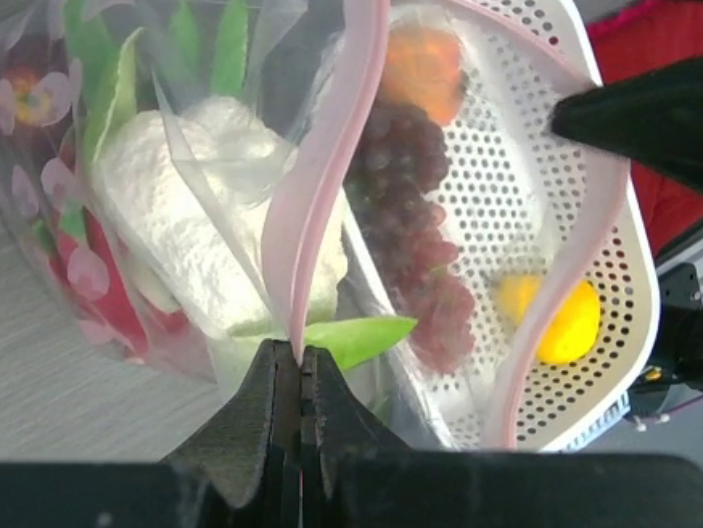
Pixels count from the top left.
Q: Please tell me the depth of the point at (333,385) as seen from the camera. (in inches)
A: 4.5 in
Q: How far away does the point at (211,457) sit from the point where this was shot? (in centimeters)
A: 8.0 cm
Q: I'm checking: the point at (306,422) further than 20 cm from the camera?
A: no
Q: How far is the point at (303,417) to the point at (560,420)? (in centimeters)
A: 47.1 cm
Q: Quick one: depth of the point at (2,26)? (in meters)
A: 0.363 m
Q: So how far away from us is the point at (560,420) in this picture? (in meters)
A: 0.523 m
